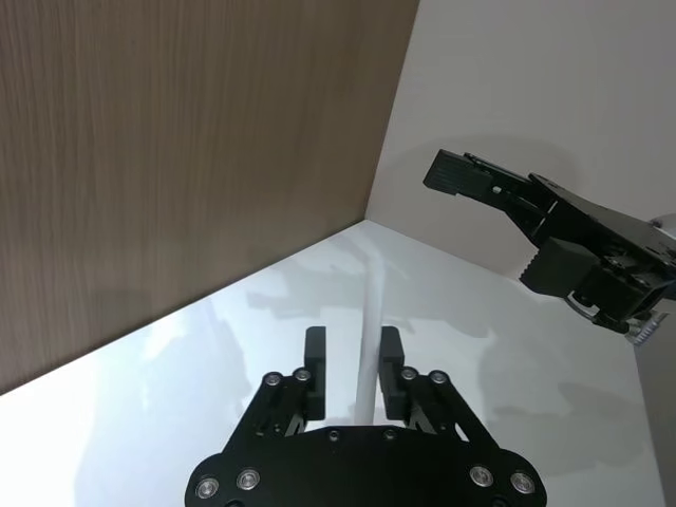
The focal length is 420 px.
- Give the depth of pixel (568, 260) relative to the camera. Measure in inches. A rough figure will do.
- 6 inches.
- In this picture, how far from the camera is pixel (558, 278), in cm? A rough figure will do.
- 14 centimeters.
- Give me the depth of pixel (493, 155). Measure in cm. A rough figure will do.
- 71 centimeters.
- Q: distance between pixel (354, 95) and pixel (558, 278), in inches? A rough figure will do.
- 21 inches.
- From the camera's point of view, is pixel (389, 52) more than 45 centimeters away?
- Yes.
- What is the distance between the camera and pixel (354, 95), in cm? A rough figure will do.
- 62 centimeters.
